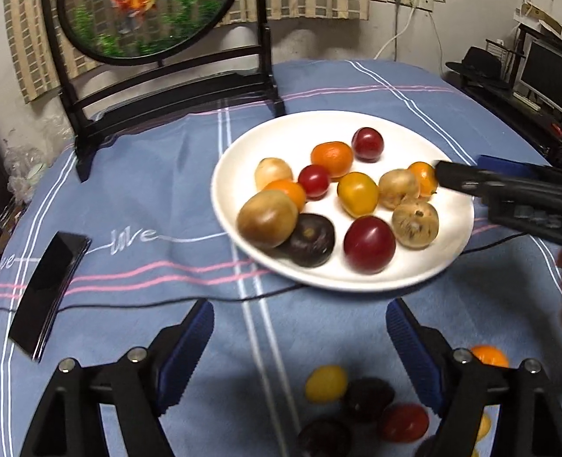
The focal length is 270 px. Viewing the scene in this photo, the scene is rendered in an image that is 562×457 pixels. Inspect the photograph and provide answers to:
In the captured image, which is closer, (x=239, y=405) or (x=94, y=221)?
(x=239, y=405)

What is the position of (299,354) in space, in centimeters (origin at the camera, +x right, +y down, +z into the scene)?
(1.2, 8.7, 17.1)

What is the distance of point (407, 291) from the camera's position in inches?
7.56

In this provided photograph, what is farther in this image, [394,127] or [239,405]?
[394,127]

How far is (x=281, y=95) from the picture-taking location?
0.432 metres

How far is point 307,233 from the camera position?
0.656 ft

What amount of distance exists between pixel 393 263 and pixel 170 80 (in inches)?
42.08

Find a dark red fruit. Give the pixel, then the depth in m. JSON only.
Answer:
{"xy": [369, 244], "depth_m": 0.180}

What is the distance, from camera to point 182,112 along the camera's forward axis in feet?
1.412

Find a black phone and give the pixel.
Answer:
(48, 289)

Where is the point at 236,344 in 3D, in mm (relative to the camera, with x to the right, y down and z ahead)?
(-33, 82, 177)

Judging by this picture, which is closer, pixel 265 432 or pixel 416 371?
pixel 416 371

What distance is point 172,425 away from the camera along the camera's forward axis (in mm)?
137

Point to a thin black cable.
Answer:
(124, 304)

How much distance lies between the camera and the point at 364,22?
0.835 m

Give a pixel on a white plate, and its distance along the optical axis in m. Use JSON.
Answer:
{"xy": [438, 252], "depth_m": 0.194}

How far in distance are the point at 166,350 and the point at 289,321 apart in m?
0.123

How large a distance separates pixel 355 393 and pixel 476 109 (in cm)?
54.4

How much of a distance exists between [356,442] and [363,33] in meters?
1.248

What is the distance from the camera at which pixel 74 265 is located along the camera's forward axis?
0.739 ft

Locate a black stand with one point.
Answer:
(155, 9)

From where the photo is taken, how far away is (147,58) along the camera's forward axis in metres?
0.317
